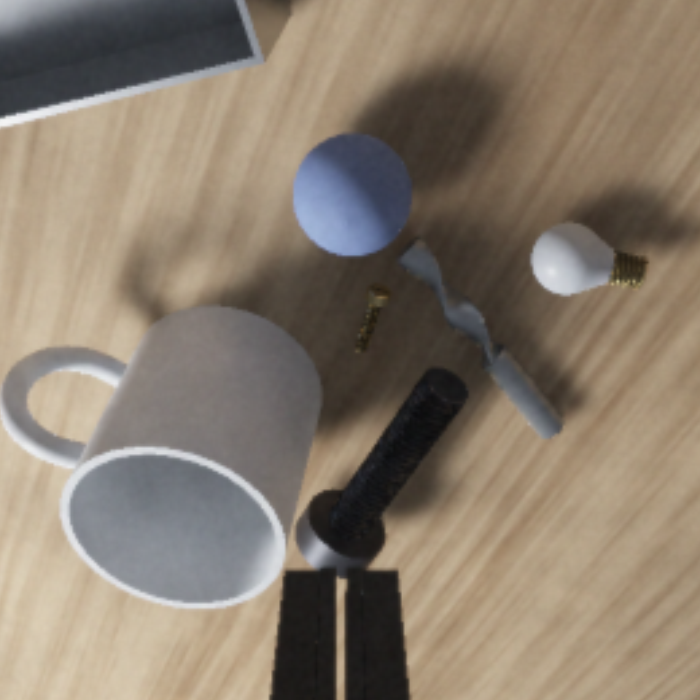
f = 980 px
Query: Find the distance between the bulb near (582, 262) and the camera.
Options: 219 millimeters | 332 millimeters
Result: 332 millimeters
Query: How far is the bolt near (375, 300) from me, looking through this camera?
Options: 537 millimeters | 1151 millimeters | 367 millimeters | 786 millimeters
Result: 367 millimeters
Query: What is the distance between the camera and the mug near (189, 407)?
Options: 337 millimeters | 519 millimeters
Result: 337 millimeters
Query: Tell me the distance between the bolt near (375, 300) and the bulb near (582, 262).
Options: 115 millimeters | 249 millimeters | 169 millimeters | 78 millimeters
Result: 78 millimeters
Query: How far is the ball near (351, 195) from where the picture was taken?
Options: 313 millimeters | 153 millimeters
Result: 313 millimeters
Query: Next: pixel (445, 122) or pixel (534, 615), which is closer to the camera?
Options: pixel (534, 615) | pixel (445, 122)
Result: pixel (445, 122)
Query: Depth order question: does pixel (340, 599) come after pixel (68, 216) going away from the camera?
Options: No | Yes
Result: Yes
Query: Depth estimate for pixel (95, 211), please.
Options: 784 millimeters | 177 millimeters | 372 millimeters
Result: 372 millimeters
